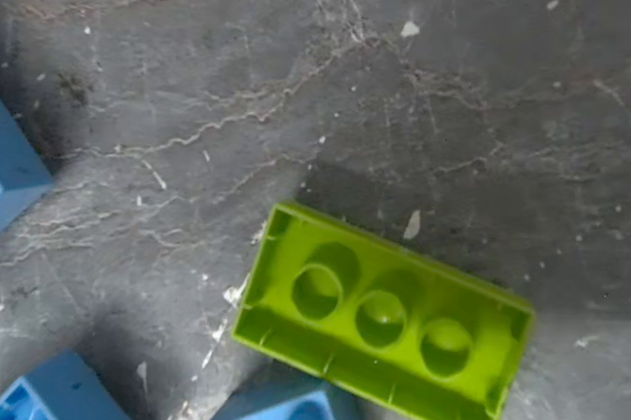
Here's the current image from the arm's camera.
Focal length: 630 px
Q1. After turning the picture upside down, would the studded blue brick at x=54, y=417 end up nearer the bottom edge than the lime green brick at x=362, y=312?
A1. No.

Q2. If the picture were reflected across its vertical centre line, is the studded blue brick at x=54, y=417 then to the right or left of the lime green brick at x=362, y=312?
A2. Right.

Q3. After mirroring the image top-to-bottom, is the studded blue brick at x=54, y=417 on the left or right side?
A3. Left.

